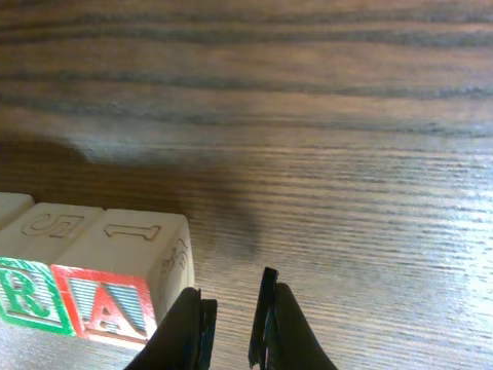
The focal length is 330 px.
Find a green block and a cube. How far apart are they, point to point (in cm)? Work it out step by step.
Green block: at (17, 279), depth ≈ 9.8 cm
Cube: at (123, 271), depth ≈ 8.7 cm
Gap in the image plane ≈ 3.5 cm
Depth gap = 9.8 − 8.7 = 1.1 cm
Distance = √(gap in the image plane² + depth gap²) = √(3.5² + 1.1²) = 3.7 cm
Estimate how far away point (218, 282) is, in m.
0.12
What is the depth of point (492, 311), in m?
0.10
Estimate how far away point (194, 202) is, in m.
0.11
